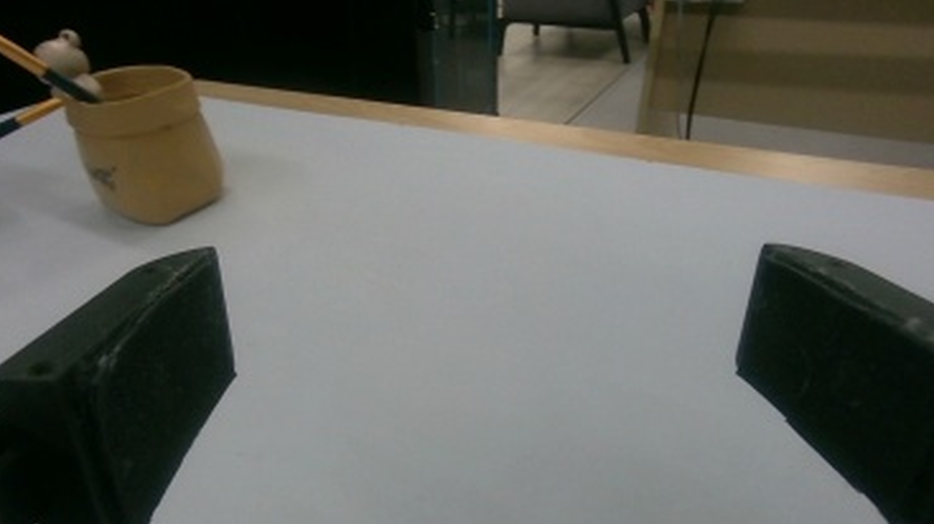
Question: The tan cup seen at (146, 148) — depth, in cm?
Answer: around 31.4 cm

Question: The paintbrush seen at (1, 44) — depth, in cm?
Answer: around 27.3 cm

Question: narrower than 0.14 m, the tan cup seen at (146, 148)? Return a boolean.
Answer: true

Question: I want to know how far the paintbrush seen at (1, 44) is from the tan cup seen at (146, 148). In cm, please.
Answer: around 7.7 cm

